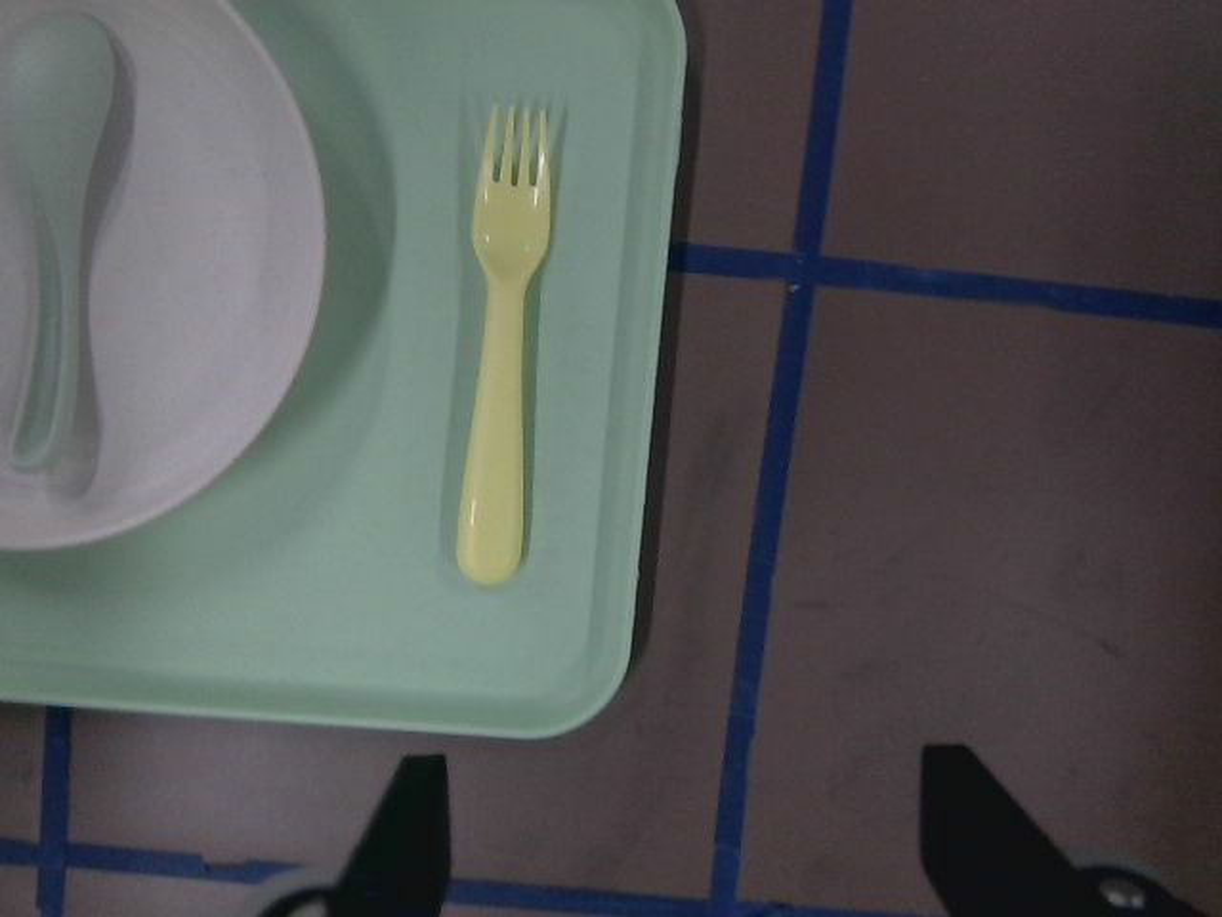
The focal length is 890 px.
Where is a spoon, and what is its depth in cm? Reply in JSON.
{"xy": [58, 67], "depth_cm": 27.9}
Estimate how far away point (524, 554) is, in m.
0.31
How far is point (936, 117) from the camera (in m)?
0.30
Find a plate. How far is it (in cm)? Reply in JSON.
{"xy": [205, 277], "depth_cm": 29.8}
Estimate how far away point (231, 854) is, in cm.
32.2
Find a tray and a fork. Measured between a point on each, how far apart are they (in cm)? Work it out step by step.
Tray: pixel (302, 593), depth ≈ 31.1 cm
Fork: pixel (510, 224), depth ≈ 29.7 cm
Gap across the image ≈ 14.6 cm
Depth gap = 31.1 − 29.7 = 1.4 cm
Distance = √(gap across the image² + depth gap²) = √(14.6² + 1.4²) = 14.7 cm
